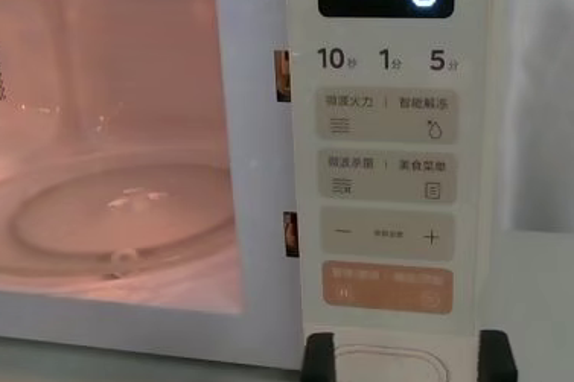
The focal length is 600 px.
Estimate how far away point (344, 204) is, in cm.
25.9
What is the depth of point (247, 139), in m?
0.26
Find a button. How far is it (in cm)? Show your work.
Location: (370, 233)
Endpoints: (322, 230), (453, 237)
Size in pixels = sqrt((453 - 322)**2 + (237 - 230)**2) = 131 px
True size ~ 5.7 cm
Distance from the camera = focal length * true size / size in pixels = 600 * 5.7 / 131 = 26.1 cm
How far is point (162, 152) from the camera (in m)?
0.56
